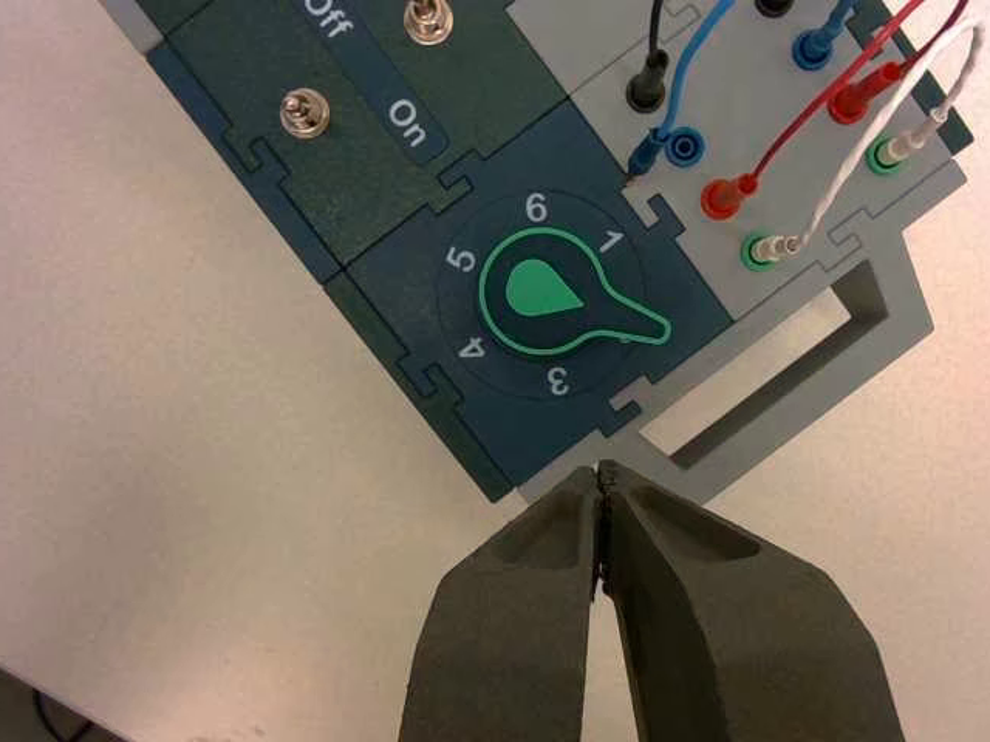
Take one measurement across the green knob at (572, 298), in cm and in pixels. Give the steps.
Physical span ≈ 3.7 cm
Endpoints: (565, 231), (577, 345)
Span in the image = √((577 - 565)² + (345 - 231)²) = 115 px
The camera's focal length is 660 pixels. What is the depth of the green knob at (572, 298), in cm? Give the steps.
Depth = focal length · physical span / span in the image = 660 · 3.7 / 115 = 21.2 cm
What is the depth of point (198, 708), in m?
0.33
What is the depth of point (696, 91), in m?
0.23
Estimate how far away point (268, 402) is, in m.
0.32
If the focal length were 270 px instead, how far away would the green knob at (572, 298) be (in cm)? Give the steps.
Depth = focal length · physical span / span in the image = 270 · 3.7 / 115 = 8.7 cm
